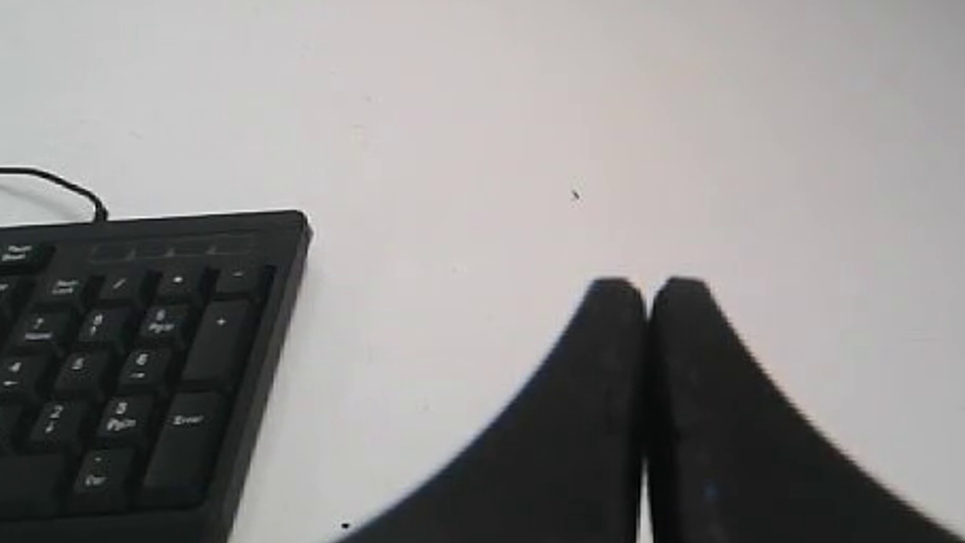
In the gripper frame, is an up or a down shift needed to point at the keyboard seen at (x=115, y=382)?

The gripper should go down.

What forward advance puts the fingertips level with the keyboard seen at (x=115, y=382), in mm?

Still 176 millimeters.

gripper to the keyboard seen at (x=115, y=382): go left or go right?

I'm going with left.

